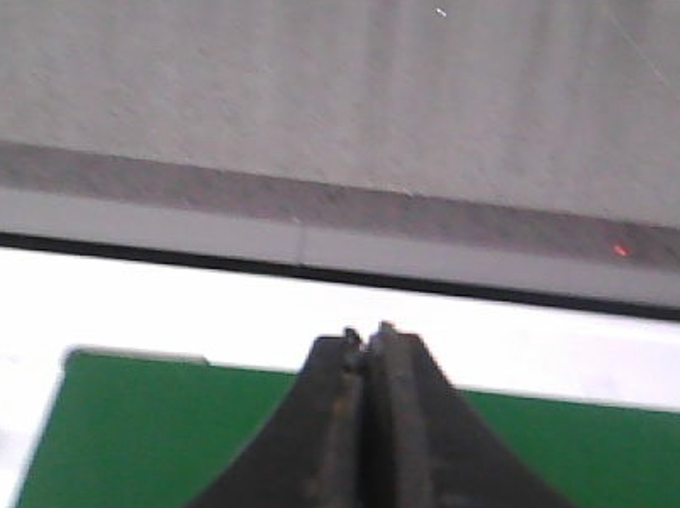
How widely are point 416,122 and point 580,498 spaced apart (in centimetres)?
37.4

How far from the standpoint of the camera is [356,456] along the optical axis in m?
0.093

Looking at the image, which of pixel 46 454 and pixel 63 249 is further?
pixel 63 249

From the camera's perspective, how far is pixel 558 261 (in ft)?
2.185

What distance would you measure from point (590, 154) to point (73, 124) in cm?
42.8

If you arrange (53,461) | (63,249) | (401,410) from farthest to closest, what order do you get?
(63,249)
(53,461)
(401,410)

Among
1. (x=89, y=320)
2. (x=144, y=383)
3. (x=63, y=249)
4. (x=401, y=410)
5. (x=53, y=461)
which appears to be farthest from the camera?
(x=63, y=249)

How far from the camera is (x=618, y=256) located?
656 millimetres

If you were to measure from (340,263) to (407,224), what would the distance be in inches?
2.83

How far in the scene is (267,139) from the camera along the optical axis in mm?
655

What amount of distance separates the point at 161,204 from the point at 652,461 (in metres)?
0.382

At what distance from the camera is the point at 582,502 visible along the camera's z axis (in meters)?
0.439

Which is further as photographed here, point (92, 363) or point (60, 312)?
point (60, 312)

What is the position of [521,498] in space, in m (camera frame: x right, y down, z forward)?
(0.016, 0.021, 0.074)

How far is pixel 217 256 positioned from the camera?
67.6 cm

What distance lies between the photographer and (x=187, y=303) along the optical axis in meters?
0.633

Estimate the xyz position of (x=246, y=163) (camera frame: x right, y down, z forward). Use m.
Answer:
(-0.070, -0.068, 0.621)

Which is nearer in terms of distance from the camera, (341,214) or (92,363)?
(92,363)

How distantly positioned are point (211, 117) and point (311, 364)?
0.587 meters

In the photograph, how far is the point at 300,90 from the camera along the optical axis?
0.738 meters

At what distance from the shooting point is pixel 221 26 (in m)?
0.842

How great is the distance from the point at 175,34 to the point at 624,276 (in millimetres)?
474

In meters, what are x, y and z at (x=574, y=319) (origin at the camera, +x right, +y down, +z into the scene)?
(0.192, 0.053, 0.682)
